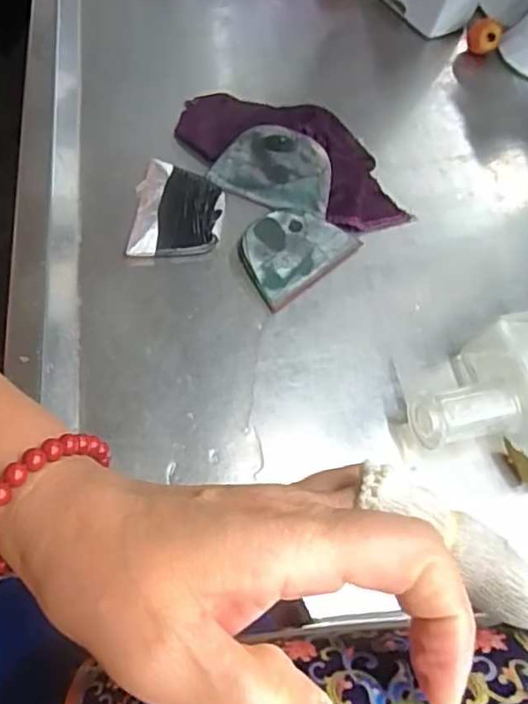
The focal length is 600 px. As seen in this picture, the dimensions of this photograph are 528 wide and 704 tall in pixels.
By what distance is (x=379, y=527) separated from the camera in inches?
7.04

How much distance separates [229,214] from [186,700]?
32.4 centimetres

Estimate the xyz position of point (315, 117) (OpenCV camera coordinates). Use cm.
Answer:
(3.2, -17.2, 44.3)

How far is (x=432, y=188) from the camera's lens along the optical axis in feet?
1.55

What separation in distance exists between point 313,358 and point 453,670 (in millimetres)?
226

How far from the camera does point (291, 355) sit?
15.05 inches

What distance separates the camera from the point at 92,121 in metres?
0.46

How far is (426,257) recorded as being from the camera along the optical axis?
1.464 ft

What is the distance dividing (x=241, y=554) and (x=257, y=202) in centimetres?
30.9

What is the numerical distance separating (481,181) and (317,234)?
14.9 centimetres

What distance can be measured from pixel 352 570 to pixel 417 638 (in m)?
0.03

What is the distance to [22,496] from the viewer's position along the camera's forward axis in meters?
0.19

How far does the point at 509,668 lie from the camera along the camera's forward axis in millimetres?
194

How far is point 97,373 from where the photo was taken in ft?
1.15

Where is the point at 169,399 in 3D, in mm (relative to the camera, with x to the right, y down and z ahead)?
(-60, 26, 353)

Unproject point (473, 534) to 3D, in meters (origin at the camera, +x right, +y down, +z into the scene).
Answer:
(0.061, 0.055, 0.203)

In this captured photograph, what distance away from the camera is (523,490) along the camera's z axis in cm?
37.9
